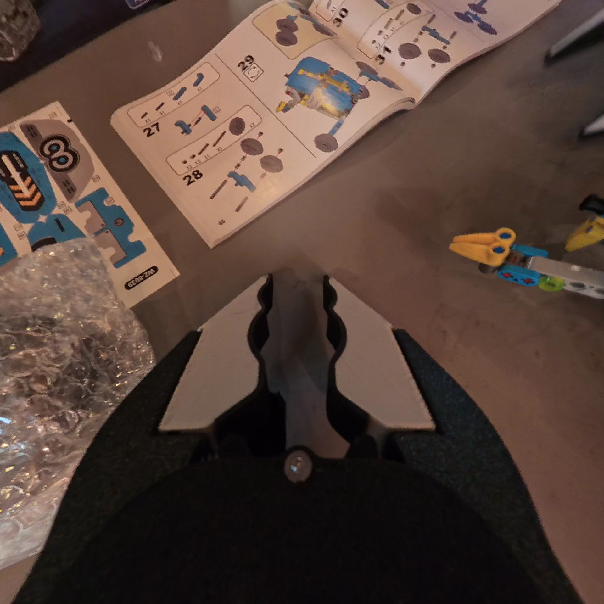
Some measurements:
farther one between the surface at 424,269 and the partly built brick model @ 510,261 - the surface at 424,269
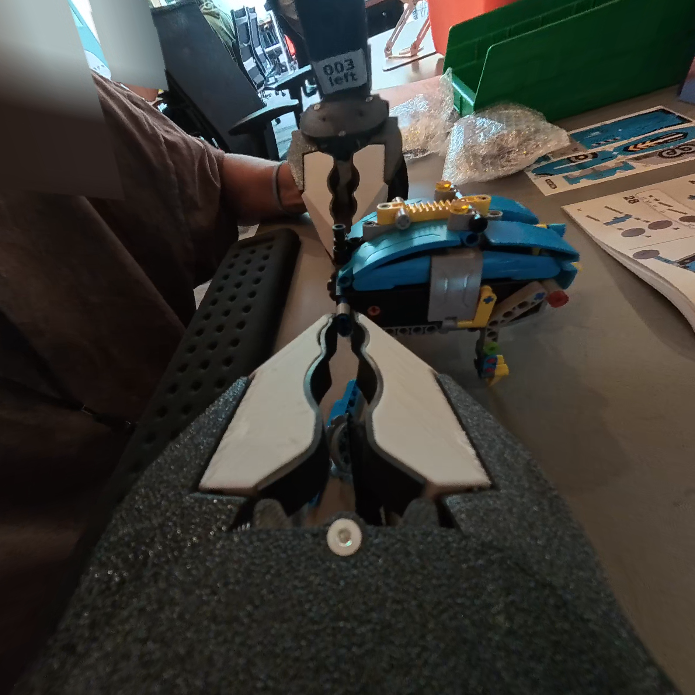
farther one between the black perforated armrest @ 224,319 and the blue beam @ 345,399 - the black perforated armrest
